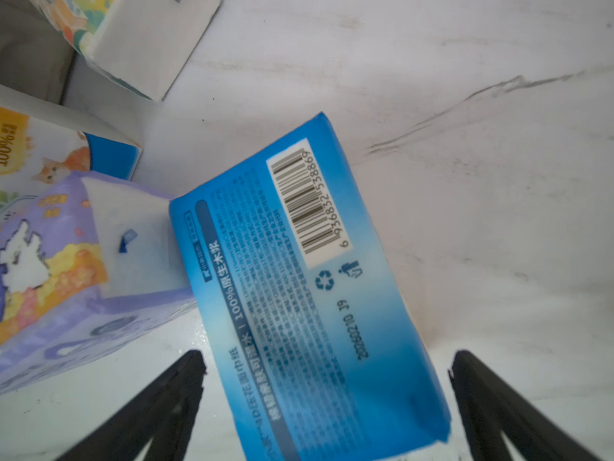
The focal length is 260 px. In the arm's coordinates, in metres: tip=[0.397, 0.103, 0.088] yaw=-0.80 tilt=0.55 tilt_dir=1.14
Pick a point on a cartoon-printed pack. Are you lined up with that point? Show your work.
Cartoon-printed pack: at (78, 281)
Going straight down, the gripper lands at: (330, 362)
Error right in the picture ≈ -0.091 m
Error up in the picture ≈ 0.030 m
Picture right, in the arm's axes = (cos(yaw), sin(yaw)) = (cos(-0.80), sin(-0.80)) = (0.697, -0.717)
Picture up, in the arm's axes = (-sin(yaw), cos(yaw)) = (0.717, 0.697)
Move = error right × picture right + error up × picture up = -0.091 × (0.697, -0.717) + 0.030 × (0.717, 0.697) = (-0.042, 0.086) m
Target = tip + move = (0.397, 0.103) + (-0.042, 0.086) = (0.355, 0.189) m
Length of the move = √((-0.042)² + 0.086²) = 0.096 m
Lined up (within 0.02 m)? 0.096 ≥ 0.02, so no
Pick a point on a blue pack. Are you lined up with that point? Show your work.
Blue pack: at (328, 377)
Going straight down, the gripper lands at: (330, 362)
Error right in the picture ≈ -0.001 m
Error up in the picture ≈ -0.005 m
Picture right, in the arm's axes = (cos(yaw), sin(yaw)) = (cos(-0.80), sin(-0.80)) = (0.697, -0.717)
Picture up, in the arm's axes = (-sin(yaw), cos(yaw)) = (0.717, 0.697)
Move = error right × picture right + error up × picture up = -0.001 × (0.697, -0.717) + (-0.005) × (0.717, 0.697) = (-0.004, -0.003) m
Target = tip + move = (0.397, 0.103) + (-0.004, -0.003) = (0.393, 0.100) m
Length of the move = √((-0.004)² + (-0.003)²) = 0.005 m
Lined up (within 0.02 m)? 0.005 < 0.02, so yes
